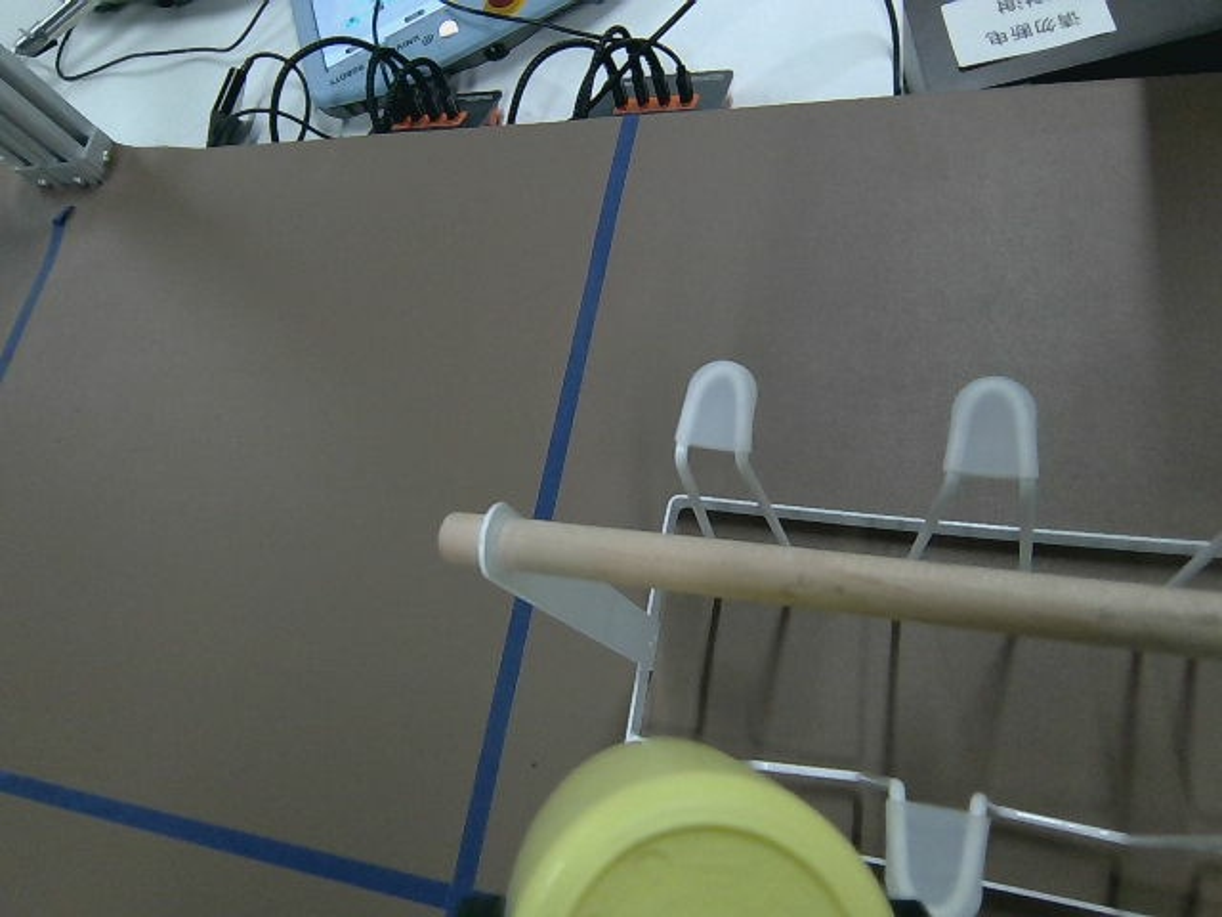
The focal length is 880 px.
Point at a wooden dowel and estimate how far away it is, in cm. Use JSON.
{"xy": [860, 583], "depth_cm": 18.8}
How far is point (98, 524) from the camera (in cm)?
49.6
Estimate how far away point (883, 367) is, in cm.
39.4
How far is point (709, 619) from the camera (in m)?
0.372
